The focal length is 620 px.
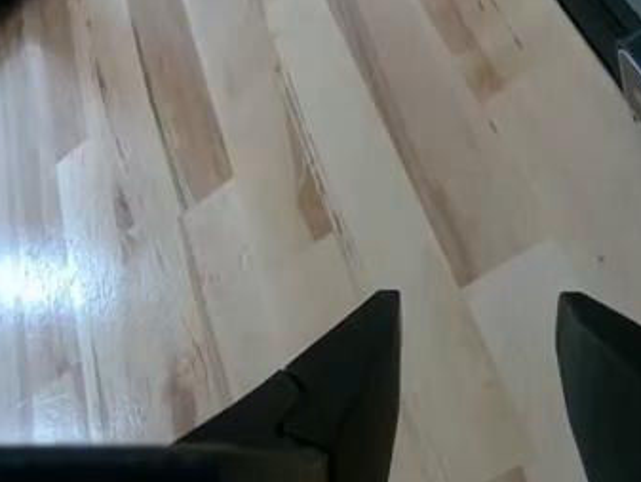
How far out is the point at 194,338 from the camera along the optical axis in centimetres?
32.8

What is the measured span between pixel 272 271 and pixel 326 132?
74 mm

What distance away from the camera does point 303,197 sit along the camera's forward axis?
0.31 meters

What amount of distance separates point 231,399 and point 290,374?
0.24 meters

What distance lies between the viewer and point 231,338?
0.32 meters

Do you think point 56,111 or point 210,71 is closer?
point 210,71

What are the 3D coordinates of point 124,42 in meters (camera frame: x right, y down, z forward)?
(-0.131, -0.135, 0.440)

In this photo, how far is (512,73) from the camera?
0.26m

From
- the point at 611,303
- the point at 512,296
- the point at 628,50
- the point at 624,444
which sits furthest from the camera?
the point at 512,296

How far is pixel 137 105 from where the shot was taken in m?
0.41

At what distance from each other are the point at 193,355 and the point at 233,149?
0.366ft

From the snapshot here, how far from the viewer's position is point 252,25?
37.0 cm

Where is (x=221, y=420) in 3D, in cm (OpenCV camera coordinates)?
(-1.0, 1.9, 6.8)

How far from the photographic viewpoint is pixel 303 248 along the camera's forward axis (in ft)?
0.99

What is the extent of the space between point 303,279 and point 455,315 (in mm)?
81

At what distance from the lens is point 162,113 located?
0.40 meters

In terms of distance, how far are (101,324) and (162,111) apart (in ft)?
0.43

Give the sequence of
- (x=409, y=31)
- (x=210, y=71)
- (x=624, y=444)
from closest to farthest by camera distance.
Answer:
(x=624, y=444) < (x=409, y=31) < (x=210, y=71)

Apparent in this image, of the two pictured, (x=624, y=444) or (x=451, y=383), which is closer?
(x=624, y=444)

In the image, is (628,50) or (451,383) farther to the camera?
(451,383)

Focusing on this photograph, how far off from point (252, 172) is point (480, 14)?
143 mm

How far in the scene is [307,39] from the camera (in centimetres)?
34.0

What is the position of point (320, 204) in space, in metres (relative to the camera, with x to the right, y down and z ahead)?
(0.001, -0.018, 0.304)
